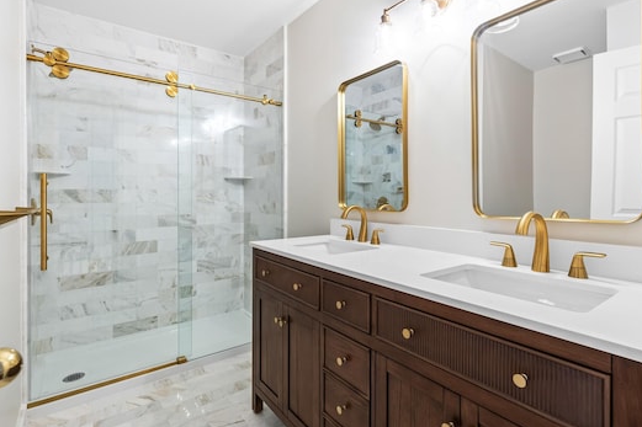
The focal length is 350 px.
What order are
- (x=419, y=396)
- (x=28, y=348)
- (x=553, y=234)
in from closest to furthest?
(x=419, y=396) < (x=553, y=234) < (x=28, y=348)

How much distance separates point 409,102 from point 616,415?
1.40 meters

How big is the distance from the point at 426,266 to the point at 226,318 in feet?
6.72

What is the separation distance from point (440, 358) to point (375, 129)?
51.5 inches

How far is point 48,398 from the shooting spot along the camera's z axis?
198 cm

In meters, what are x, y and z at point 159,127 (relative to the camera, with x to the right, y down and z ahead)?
(-1.29, -0.70, 2.80)

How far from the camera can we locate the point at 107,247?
2.63 metres

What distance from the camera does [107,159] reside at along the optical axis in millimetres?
2597

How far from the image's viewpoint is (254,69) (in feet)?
10.2

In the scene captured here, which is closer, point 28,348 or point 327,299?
point 327,299

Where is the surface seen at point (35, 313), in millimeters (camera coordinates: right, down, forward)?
(-1862, 647, 2355)

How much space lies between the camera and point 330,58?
2194 millimetres

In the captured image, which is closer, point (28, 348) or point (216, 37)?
point (28, 348)

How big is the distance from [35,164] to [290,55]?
1.88 metres

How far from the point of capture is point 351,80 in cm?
203

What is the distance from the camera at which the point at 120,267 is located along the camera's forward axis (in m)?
2.70

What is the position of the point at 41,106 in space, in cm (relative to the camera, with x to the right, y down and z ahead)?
(-177, -68, 223)

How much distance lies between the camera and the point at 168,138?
285 cm

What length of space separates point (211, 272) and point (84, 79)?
5.28ft

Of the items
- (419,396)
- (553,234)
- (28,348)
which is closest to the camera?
(419,396)

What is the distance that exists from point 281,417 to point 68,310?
6.08 feet

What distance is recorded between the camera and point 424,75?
1.60 m
